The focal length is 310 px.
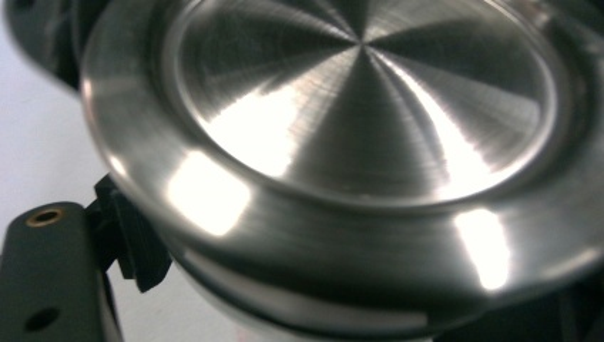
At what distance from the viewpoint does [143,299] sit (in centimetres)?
18.4

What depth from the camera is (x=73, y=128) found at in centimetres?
25.0

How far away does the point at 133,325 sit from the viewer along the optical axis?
0.176 meters

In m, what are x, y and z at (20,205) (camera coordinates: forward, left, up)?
(0.206, 0.189, -0.023)

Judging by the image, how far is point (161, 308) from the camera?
0.598 ft

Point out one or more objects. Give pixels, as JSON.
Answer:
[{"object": "metal lid", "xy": [363, 128]}]

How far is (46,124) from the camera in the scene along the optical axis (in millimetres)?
249

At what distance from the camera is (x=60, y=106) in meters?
0.264

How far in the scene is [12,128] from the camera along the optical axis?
240mm

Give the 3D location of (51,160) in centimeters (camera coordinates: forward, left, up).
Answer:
(23.0, 18.8, 0.8)

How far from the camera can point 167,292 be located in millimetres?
188
